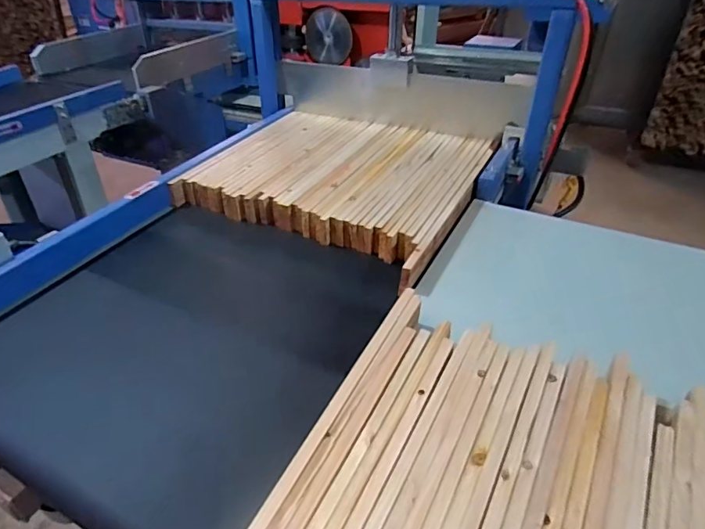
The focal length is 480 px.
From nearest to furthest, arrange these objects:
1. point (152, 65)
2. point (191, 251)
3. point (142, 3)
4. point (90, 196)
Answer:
point (191, 251) < point (90, 196) < point (152, 65) < point (142, 3)

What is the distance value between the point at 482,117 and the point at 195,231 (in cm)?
74.2

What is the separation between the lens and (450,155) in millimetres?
1154

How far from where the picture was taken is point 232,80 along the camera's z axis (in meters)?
2.199

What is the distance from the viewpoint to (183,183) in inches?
41.30

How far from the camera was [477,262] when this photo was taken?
3.582 feet

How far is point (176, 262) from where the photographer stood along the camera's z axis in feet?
3.042

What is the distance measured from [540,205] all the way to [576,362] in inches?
52.17

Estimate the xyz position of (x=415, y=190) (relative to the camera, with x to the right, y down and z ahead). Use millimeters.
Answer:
(128, -153, 1006)

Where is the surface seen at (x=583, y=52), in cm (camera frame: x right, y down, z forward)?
(46.6, -43.2, 102.4)

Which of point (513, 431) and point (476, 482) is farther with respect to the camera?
point (513, 431)

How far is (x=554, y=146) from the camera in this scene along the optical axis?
3.693 feet

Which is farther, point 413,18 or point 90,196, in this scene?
point 413,18

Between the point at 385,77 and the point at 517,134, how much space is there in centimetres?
35.6

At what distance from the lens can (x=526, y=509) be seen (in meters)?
0.455

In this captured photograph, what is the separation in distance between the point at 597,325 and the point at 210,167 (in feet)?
2.992

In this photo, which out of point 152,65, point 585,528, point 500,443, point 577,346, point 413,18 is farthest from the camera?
point 413,18

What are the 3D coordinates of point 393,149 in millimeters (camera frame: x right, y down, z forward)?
(98, -280, 1188)

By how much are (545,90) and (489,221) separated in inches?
12.28

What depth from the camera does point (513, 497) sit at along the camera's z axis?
0.463 m

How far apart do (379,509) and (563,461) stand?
0.632 feet

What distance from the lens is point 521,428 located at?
1.726ft

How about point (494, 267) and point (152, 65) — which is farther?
point (152, 65)
